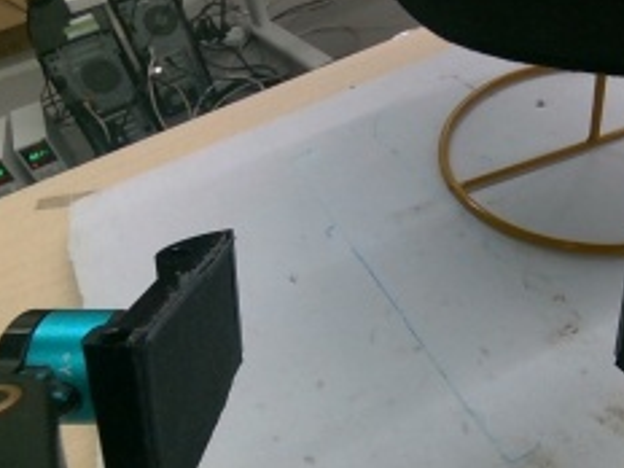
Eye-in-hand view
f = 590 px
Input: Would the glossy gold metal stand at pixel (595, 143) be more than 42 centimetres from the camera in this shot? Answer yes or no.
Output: no
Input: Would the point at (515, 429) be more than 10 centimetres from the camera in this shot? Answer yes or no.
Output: yes
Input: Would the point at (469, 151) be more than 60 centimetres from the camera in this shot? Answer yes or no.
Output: no
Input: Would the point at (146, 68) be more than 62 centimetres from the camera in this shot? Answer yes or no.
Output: yes
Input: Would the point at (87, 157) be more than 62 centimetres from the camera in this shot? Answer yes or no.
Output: yes
